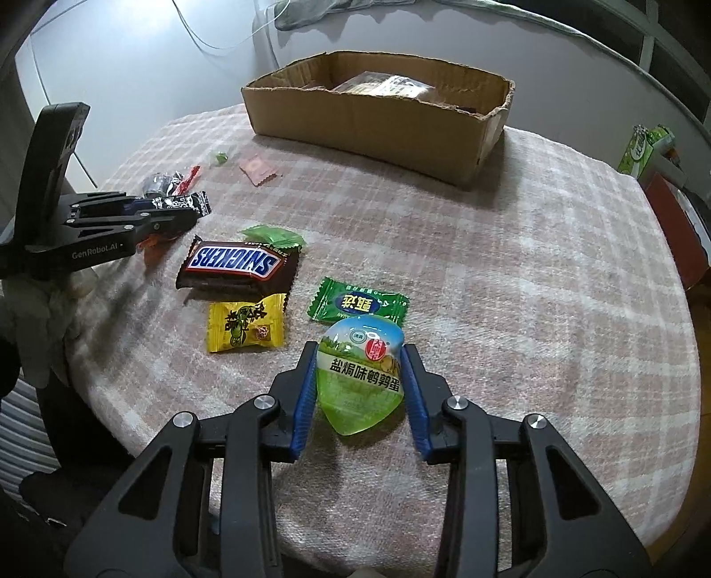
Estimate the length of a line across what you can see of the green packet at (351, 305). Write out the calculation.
Real size ≈ 4.9 cm
Edge pixels: (314, 297), (404, 317)
Size in the image = sqrt((404 - 314)^2 + (317 - 297)^2) = 92 px
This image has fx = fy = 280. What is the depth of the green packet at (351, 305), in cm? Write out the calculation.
Distance from the camera = focal length * real size / size in the image = 280 * 4.9 / 92 = 14.9 cm
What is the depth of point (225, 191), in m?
0.22
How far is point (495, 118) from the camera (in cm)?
14.9
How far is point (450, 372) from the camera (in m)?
0.12
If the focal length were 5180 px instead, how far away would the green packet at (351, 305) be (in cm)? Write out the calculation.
Distance from the camera = focal length * real size / size in the image = 5180 * 4.9 / 92 = 275.9 cm
